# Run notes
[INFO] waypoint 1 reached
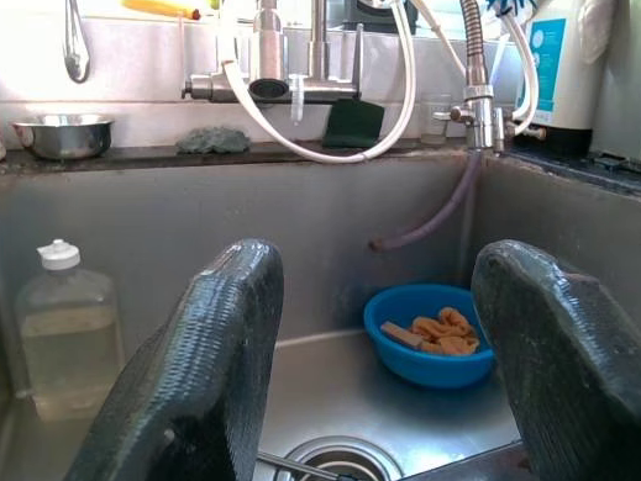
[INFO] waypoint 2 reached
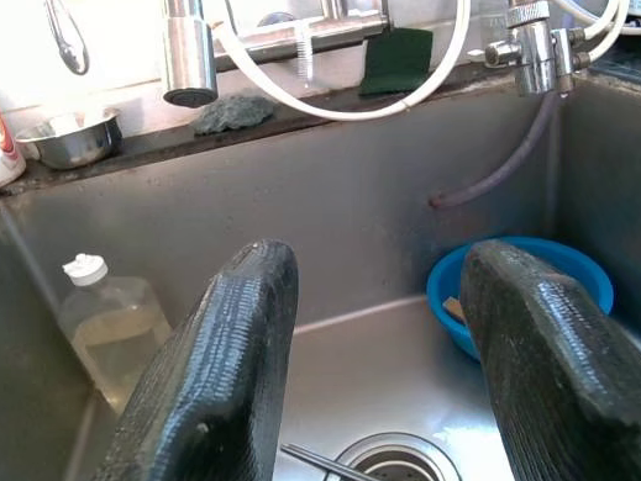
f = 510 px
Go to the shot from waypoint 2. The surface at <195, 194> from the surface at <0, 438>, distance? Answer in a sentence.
The distance from the surface at <195, 194> to the surface at <0, 438> is 228 mm.
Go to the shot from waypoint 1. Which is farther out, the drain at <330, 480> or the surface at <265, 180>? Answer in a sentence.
Comparing how far the drain at <330, 480> and the surface at <265, 180> are from the camera, the farther is the surface at <265, 180>.
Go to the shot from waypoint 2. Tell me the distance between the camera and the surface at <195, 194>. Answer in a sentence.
The surface at <195, 194> has a depth from the camera of 444 mm.
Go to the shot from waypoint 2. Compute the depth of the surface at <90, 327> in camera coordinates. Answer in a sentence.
The surface at <90, 327> has a depth from the camera of 426 mm.
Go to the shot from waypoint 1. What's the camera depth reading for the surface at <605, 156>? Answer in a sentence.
The range from the camera to the surface at <605, 156> is 497 mm.
